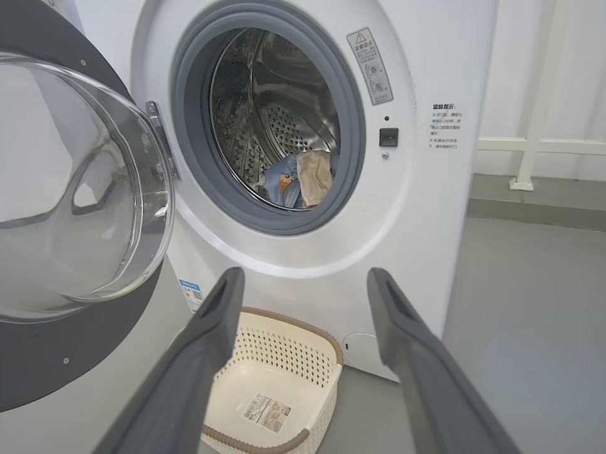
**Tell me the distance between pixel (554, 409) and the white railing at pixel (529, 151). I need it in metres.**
About 0.614m.

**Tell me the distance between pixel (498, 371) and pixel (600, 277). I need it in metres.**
About 0.397m.

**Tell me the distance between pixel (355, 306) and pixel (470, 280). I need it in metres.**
About 0.397m.

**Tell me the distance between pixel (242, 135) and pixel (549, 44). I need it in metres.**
About 0.713m.

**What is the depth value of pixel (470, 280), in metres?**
About 0.734m.

